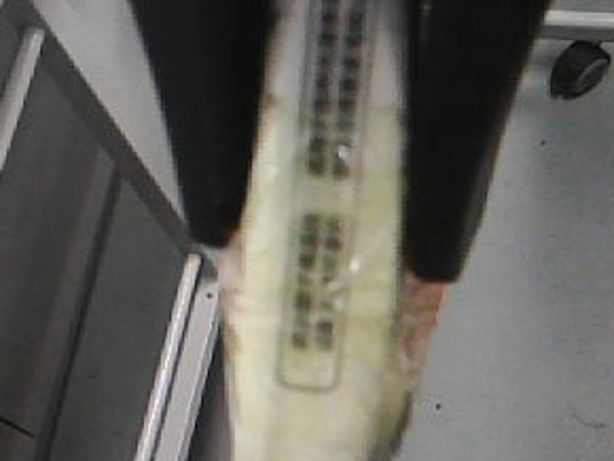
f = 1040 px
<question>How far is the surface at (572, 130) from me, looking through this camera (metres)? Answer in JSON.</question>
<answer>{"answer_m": 1.190}</answer>
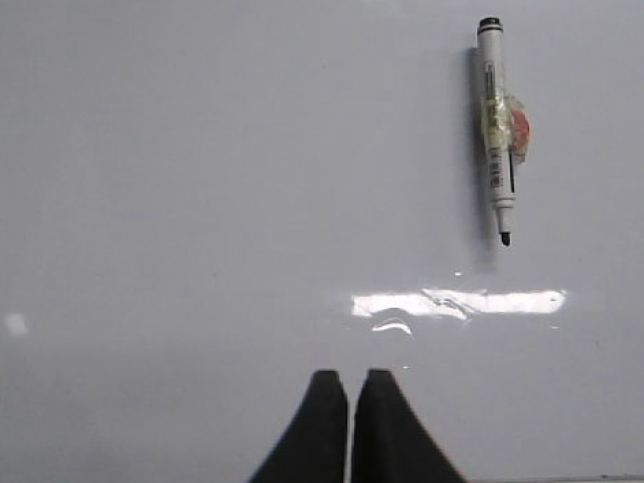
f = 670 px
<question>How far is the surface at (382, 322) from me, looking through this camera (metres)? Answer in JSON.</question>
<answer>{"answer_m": 0.392}</answer>
